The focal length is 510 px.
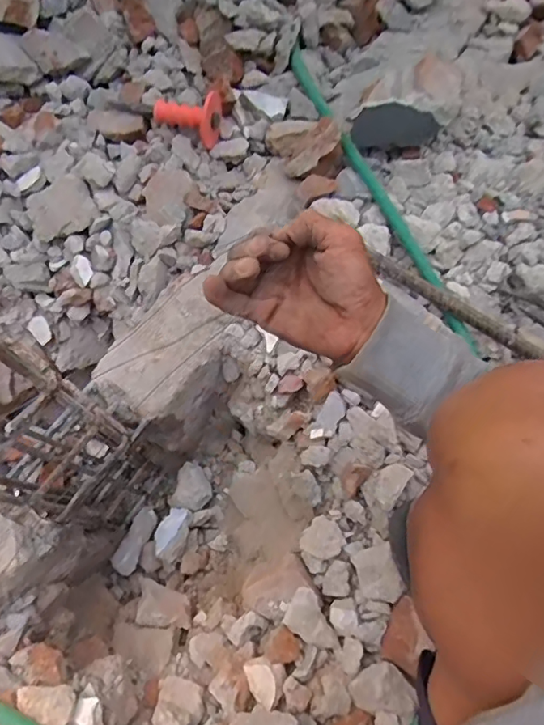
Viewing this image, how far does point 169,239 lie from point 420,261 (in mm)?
353

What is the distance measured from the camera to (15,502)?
1.724ft

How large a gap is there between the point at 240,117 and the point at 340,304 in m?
0.53

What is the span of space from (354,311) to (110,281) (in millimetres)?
494

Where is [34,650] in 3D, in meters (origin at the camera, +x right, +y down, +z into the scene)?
(-0.274, 0.333, 0.589)

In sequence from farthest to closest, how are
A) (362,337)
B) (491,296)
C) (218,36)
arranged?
(218,36) > (491,296) > (362,337)

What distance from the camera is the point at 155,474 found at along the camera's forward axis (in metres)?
0.86

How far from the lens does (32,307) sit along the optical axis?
78.8cm

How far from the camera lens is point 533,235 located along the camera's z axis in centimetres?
73.8

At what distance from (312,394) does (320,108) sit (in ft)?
1.39

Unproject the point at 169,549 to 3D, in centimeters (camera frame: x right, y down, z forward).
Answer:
(-15.1, 27.6, 75.4)

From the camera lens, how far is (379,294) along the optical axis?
388 mm

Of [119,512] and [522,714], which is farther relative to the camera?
[119,512]

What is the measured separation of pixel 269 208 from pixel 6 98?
459mm

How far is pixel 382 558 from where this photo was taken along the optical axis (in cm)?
60.7

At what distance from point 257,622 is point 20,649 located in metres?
0.28

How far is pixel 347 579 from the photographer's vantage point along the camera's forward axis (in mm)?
630

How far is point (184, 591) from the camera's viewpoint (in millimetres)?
766

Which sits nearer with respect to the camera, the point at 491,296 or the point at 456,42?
the point at 491,296

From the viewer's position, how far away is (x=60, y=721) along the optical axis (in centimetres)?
55.0

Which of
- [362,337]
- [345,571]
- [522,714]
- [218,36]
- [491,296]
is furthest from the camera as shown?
[218,36]

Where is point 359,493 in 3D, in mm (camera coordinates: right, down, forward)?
(115, 172, 671)
